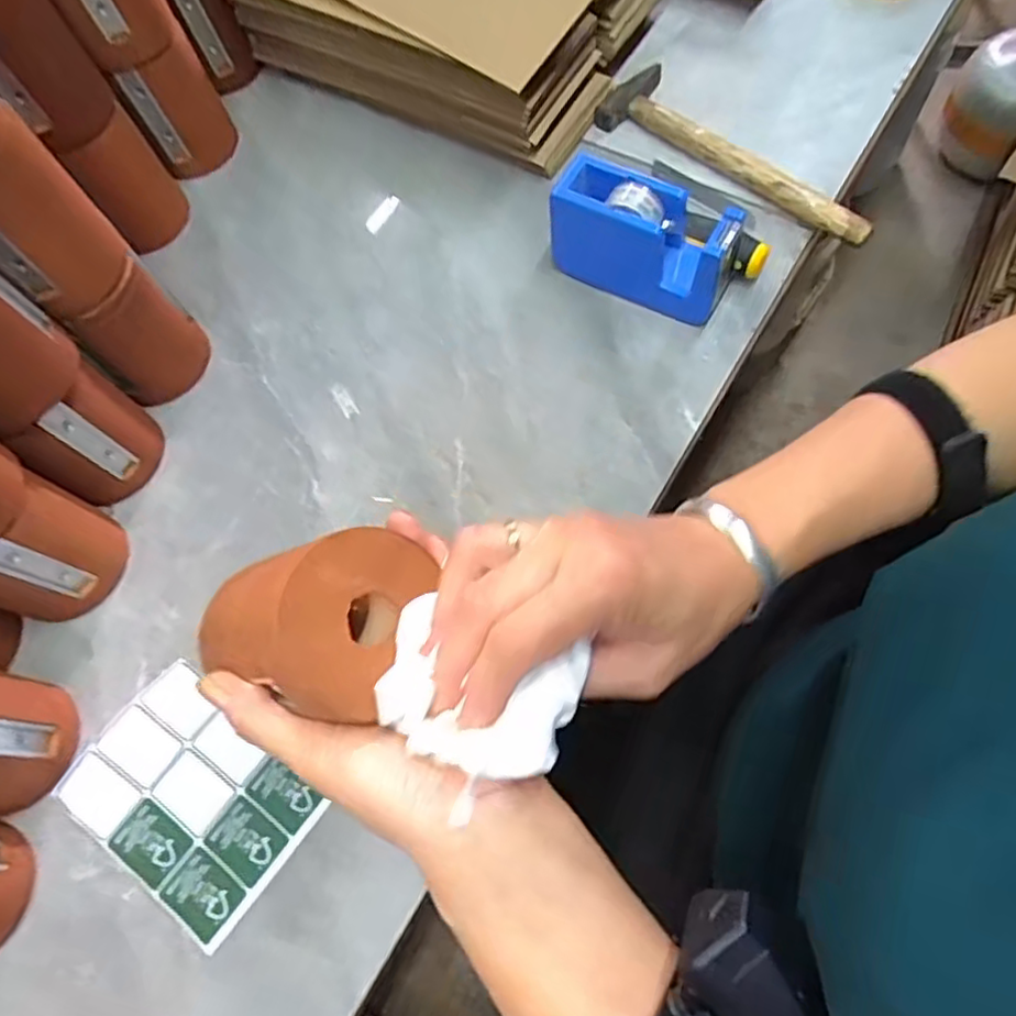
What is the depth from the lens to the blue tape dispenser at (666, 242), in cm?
51.0
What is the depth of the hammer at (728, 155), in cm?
56.8
